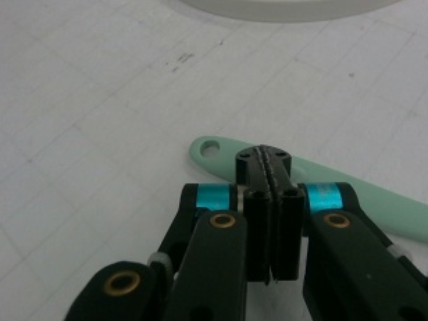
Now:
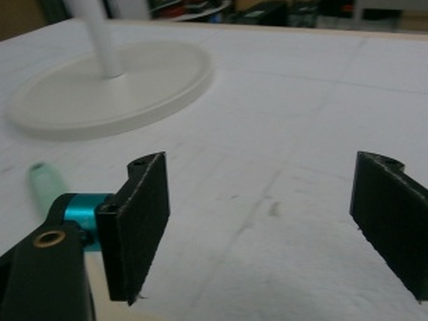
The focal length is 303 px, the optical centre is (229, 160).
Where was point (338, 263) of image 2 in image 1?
out of view
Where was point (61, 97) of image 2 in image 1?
out of view
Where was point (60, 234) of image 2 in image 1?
on the gripper
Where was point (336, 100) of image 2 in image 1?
out of view
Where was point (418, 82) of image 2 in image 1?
out of view
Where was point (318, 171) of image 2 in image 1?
out of view
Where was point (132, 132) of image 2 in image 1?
[359, 18]
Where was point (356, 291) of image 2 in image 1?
out of view
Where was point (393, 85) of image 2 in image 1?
out of view
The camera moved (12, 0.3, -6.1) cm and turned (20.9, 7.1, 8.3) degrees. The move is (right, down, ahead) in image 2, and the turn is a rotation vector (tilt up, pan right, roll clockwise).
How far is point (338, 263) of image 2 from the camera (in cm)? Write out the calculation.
Match in image 1: out of view, so can't triangulate
Depth by eye ≈ 13.8 cm
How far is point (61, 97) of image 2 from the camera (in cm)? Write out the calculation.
Match in image 1: out of view, so can't triangulate
Depth by eye ≈ 29.0 cm
